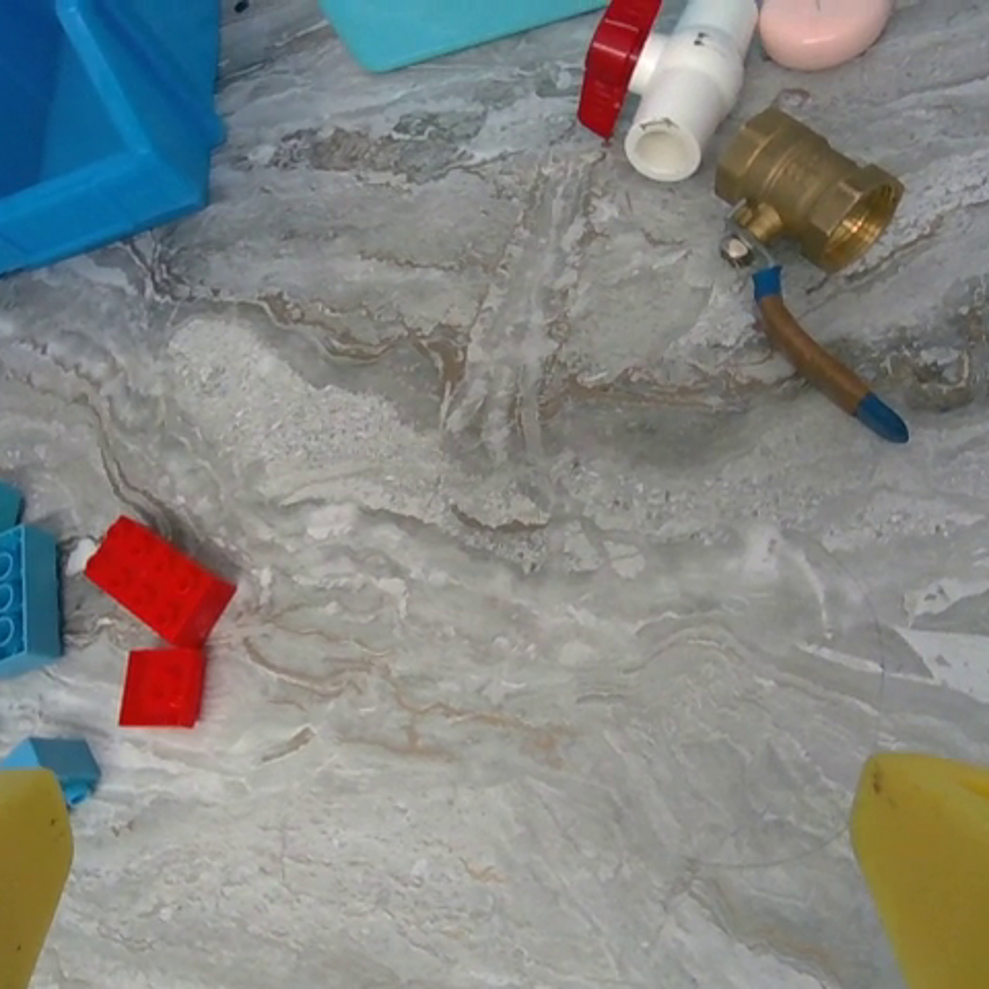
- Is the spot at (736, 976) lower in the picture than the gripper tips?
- Yes.
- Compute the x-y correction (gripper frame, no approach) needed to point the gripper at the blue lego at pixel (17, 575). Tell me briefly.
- You'd move 0.202 meters left and 0.120 meters down.
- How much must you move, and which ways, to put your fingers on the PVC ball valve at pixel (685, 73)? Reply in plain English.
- To get to the PVC ball valve at pixel (685, 73): 0.090 meters right, 0.088 meters up and 0.280 meters forward.
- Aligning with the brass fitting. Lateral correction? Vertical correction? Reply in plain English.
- 0.119 meters right and 0.051 meters up to line up with the brass fitting.
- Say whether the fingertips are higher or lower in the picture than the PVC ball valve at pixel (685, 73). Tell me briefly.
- The fingertips are lower in the picture.
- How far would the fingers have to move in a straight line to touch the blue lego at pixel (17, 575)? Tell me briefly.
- About 0.344 meters.
